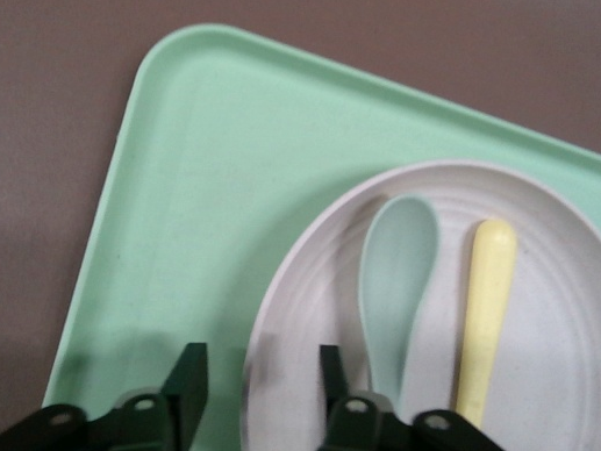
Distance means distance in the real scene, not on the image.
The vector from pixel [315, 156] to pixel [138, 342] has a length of 4.2 inches.
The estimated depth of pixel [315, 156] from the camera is 7.9 inches.
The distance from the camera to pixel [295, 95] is 8.0 inches.
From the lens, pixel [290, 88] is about 7.9 inches away.
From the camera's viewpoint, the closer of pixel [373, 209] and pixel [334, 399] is pixel [334, 399].
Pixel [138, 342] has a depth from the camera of 6.8 inches.
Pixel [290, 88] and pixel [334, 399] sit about 5.3 inches from each other.
